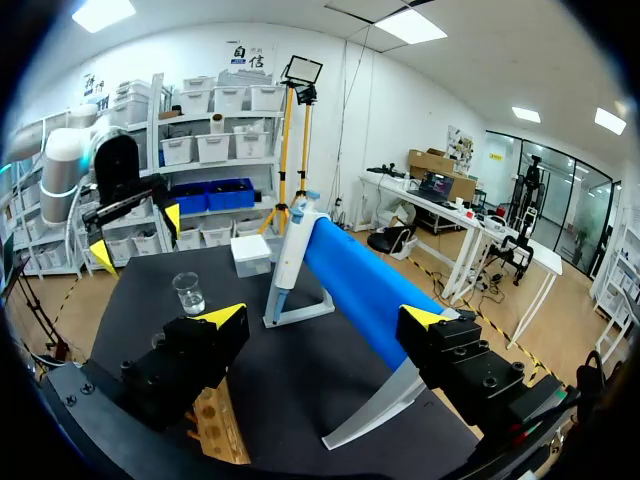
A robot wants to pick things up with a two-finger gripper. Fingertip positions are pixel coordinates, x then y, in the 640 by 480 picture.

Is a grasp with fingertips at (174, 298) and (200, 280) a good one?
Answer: Yes

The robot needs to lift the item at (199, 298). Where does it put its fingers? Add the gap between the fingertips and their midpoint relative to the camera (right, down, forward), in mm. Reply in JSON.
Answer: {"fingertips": [[172, 295], [204, 284]], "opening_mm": 87, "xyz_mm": [-314, 132, 402]}

